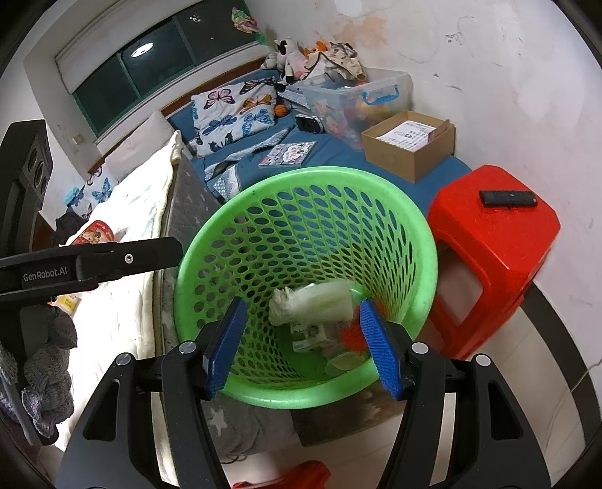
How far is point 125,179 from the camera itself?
1.674 ft

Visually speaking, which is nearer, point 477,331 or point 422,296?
point 422,296

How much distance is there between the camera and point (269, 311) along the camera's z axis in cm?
36.8

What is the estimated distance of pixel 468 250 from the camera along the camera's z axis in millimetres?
370

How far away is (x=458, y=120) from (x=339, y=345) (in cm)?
73.1

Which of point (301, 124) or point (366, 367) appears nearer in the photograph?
point (366, 367)

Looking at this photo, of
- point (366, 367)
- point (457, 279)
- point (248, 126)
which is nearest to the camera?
point (366, 367)

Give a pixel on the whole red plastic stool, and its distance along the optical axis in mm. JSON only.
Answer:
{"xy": [497, 241], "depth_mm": 317}

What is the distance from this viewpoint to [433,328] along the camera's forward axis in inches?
21.35

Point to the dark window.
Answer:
(158, 64)

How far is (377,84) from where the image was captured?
0.603m

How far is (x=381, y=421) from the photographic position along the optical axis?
27.0 cm

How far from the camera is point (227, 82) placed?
4.589ft

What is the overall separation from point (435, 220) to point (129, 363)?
0.526m

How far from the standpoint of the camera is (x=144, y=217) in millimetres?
300

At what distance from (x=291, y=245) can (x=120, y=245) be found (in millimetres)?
288

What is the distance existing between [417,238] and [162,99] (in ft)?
8.203

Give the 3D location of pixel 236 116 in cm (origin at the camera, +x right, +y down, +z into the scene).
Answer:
(-42.5, -80.8, 128.6)

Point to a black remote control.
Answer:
(508, 198)

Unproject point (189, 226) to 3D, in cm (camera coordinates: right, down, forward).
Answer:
(-19.0, -2.7, 35.3)
